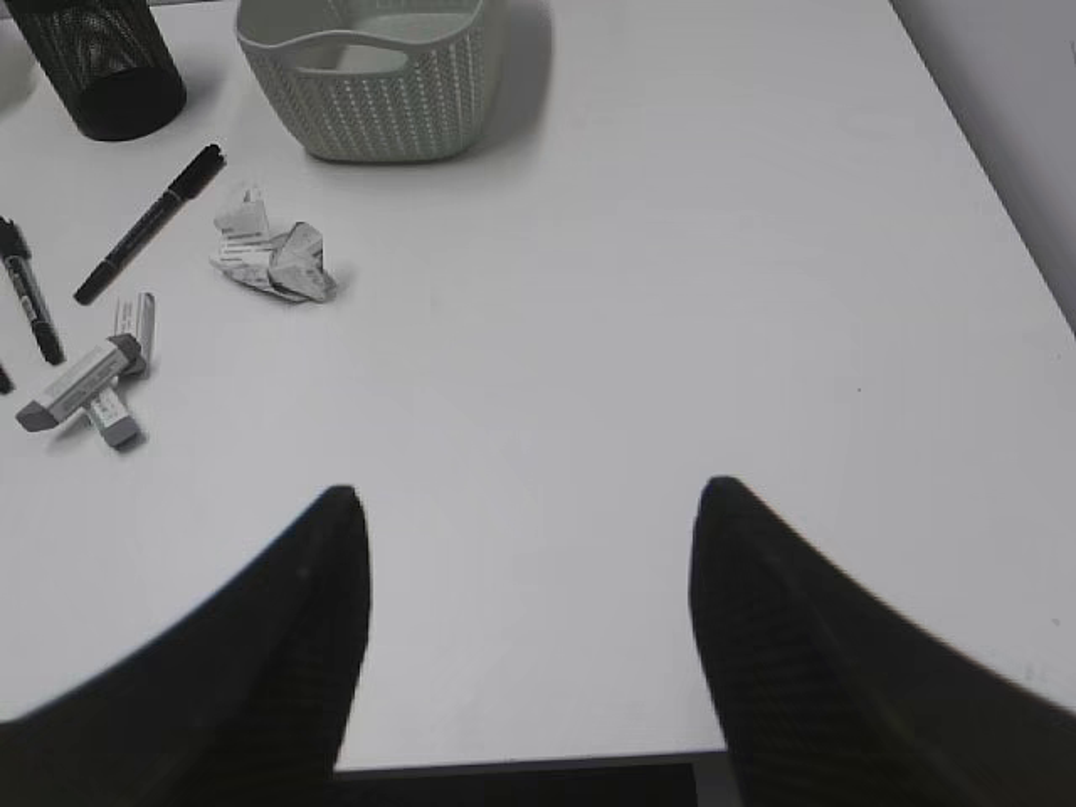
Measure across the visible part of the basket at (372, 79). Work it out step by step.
Physical span ≈ 14.0 cm
Edge pixels: (259, 80), (496, 80)
Span in the image = 496 − 259 = 237 px
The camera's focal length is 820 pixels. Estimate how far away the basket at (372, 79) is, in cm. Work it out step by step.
Distance from the camera = focal length × physical span / span in the image = 820 × 14.0 / 237 = 48.4 cm
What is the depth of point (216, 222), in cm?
46.9
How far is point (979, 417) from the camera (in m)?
0.392
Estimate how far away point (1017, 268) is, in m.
0.446
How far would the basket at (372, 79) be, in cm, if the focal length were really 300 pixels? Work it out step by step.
Distance from the camera = focal length × physical span / span in the image = 300 × 14.0 / 237 = 17.7 cm
